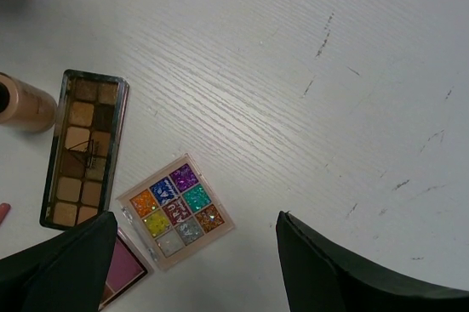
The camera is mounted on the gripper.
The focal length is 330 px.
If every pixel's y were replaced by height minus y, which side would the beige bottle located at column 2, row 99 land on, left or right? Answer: left
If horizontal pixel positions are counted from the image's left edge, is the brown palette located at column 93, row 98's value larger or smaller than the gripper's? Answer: smaller
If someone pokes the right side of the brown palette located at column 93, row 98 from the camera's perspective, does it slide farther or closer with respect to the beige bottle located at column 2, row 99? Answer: closer
